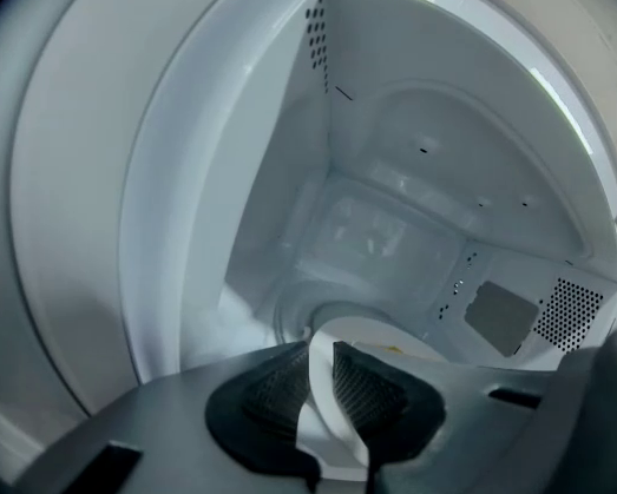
Of the two, pixel (391,269) and the white dish at pixel (385,340), the one nearest the camera is the white dish at pixel (385,340).
Of the two, pixel (279,377) and pixel (450,218), the one nearest the camera is pixel (279,377).
Of the two, pixel (355,329) and pixel (354,183), the one nearest the camera is pixel (355,329).
Of the two, pixel (379,166) and pixel (450,162), the one nearest the camera is pixel (450,162).
